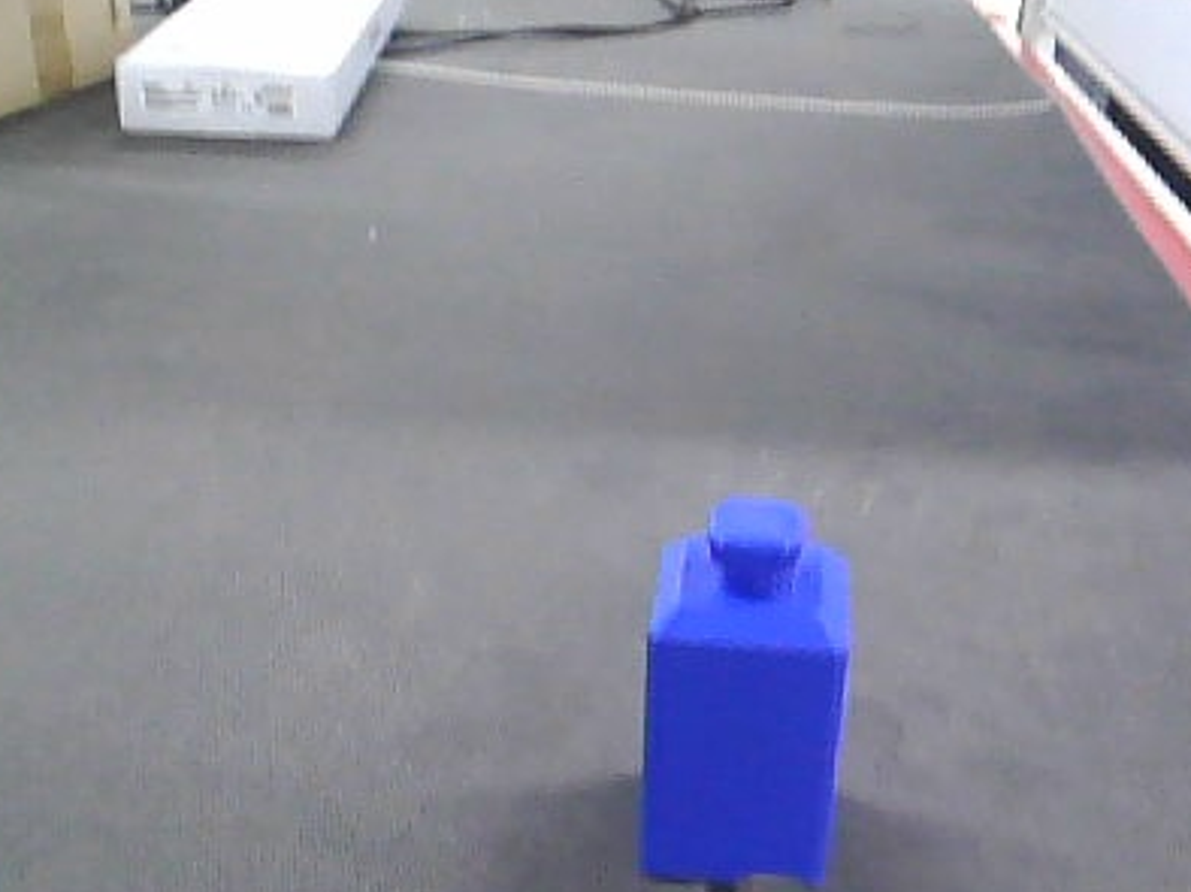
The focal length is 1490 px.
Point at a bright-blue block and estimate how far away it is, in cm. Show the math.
Position in the image: (751, 600)
Edges: (649, 687), (845, 694)
Size in pixels = √((845 - 649)² + (694 - 687)²) = 196 px
Actual size ≈ 4.5 cm
Distance from the camera = focal length · actual size / size in pixels = 1490 · 4.5 / 196 = 34.2 cm
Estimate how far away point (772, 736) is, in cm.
34.8
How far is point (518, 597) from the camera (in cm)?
49.9
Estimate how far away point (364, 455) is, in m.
0.590
